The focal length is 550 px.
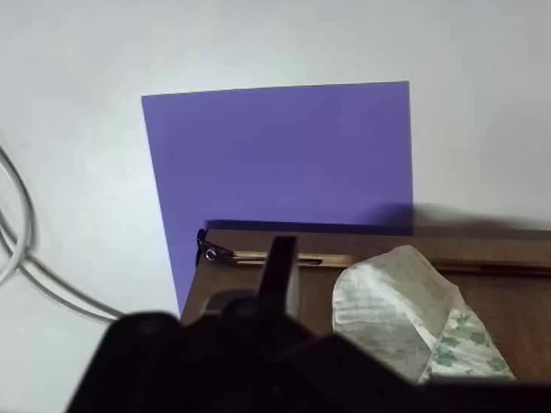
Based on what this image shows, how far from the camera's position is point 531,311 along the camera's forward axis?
0.476 meters

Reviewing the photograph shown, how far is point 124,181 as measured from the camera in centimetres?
57.8

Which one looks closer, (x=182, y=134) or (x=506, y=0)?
(x=506, y=0)

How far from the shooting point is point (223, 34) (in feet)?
1.694

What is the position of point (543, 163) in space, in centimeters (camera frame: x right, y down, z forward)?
(26.4, -4.2, 51.2)

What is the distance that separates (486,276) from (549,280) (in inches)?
2.37

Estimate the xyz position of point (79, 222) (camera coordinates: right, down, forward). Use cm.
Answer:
(-20.0, 1.7, 60.0)

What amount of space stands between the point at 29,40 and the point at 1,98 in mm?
66

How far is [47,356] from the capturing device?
2.175 feet

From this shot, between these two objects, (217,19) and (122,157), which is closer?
(217,19)

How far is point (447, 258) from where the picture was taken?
508 mm

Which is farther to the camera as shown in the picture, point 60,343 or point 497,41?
point 60,343

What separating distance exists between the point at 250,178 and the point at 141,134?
114mm

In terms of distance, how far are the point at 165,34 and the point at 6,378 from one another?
0.442 m

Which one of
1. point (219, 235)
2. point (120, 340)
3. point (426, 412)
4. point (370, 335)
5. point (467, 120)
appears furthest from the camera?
point (219, 235)

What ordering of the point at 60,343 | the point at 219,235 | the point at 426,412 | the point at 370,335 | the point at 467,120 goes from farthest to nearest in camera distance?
1. the point at 60,343
2. the point at 219,235
3. the point at 467,120
4. the point at 370,335
5. the point at 426,412

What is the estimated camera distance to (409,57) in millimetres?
498

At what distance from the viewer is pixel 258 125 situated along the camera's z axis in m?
0.539

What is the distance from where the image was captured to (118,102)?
55.2 cm

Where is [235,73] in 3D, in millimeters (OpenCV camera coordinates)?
(-37, -126, 526)

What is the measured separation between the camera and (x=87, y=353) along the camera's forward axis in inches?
25.77

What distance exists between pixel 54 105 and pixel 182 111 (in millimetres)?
125
